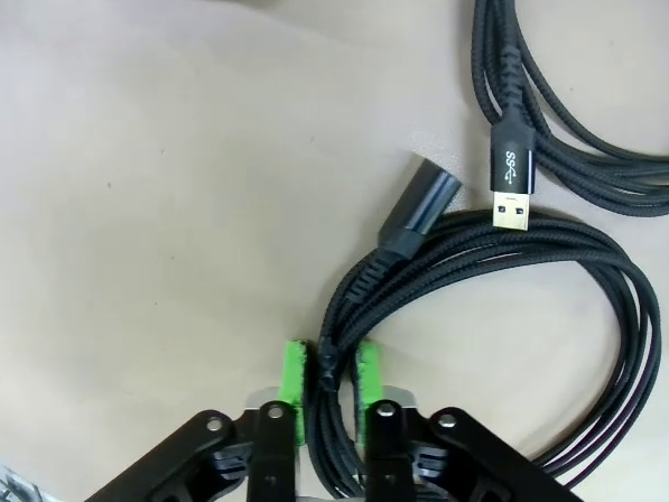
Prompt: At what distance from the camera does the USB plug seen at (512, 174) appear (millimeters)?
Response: Estimated at 114mm.

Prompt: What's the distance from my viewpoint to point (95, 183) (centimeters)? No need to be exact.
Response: 13cm from the camera.

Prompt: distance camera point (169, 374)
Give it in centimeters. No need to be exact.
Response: Roughly 16cm.

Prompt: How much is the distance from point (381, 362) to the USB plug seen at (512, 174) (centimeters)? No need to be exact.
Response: Somewhere around 9cm.

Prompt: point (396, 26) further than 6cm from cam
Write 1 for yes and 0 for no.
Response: 1

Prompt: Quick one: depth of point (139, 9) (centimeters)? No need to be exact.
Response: 11cm, roughly.

